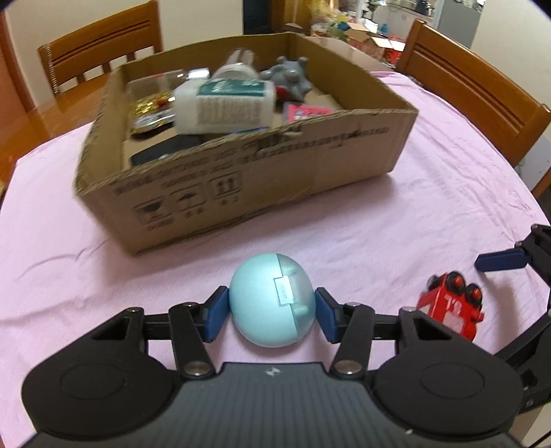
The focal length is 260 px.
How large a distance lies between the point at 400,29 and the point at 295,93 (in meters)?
4.741

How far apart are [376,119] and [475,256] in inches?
6.25

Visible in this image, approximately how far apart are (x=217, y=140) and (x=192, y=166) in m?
0.020

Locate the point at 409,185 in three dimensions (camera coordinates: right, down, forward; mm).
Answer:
(137, -47, 227)

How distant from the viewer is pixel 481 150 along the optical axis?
0.277 m

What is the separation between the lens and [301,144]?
15.1 cm

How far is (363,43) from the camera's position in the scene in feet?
7.356

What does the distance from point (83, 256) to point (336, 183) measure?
0.219 meters

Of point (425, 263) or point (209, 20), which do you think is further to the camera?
point (209, 20)

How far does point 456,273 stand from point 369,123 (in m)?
0.122

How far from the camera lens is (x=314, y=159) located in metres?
0.168

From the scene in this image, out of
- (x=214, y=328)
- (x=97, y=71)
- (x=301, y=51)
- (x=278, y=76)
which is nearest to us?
(x=214, y=328)

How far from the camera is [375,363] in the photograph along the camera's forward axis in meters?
0.140

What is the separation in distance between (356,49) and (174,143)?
21.14 inches

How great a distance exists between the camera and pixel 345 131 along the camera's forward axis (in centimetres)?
15.7

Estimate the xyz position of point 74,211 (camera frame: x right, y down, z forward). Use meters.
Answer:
(-0.190, -0.019, 0.192)

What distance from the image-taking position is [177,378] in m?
0.058

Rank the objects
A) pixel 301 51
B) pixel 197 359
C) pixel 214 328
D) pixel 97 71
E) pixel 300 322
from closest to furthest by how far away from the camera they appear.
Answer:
pixel 197 359
pixel 214 328
pixel 300 322
pixel 301 51
pixel 97 71

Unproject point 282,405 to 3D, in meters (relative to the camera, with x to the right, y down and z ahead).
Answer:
(0.002, 0.038, 0.047)

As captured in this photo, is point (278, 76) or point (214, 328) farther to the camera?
point (278, 76)

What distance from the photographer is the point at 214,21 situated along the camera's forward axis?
1.405 meters

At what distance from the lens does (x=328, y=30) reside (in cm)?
258.8

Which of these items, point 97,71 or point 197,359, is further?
point 97,71
